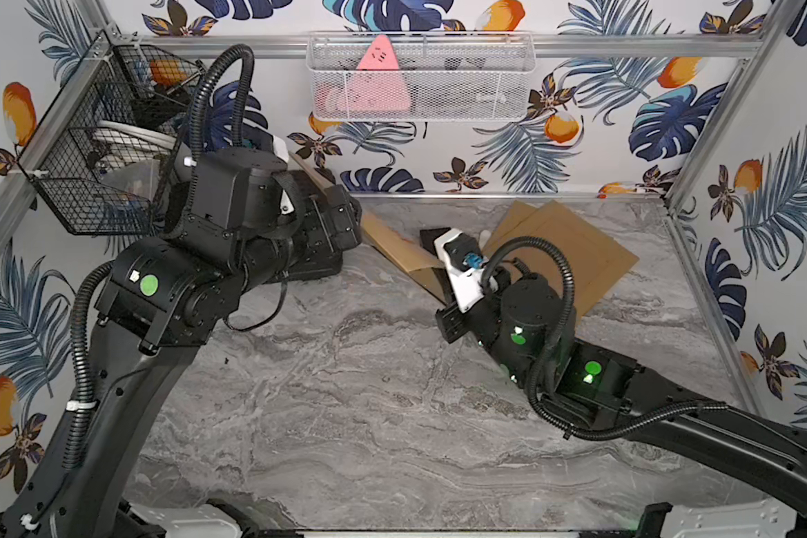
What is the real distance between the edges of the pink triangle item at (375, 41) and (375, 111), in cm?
12.0
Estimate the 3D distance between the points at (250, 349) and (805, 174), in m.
1.023
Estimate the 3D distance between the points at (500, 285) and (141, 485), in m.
0.672
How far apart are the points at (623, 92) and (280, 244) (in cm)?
86.3
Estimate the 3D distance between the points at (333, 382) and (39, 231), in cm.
53.1
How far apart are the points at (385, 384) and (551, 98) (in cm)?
67.1
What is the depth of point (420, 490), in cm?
83.2
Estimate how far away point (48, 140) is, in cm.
76.5
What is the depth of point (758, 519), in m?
0.534
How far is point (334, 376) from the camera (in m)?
0.955
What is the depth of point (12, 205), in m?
0.689
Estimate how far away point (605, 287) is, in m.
1.075
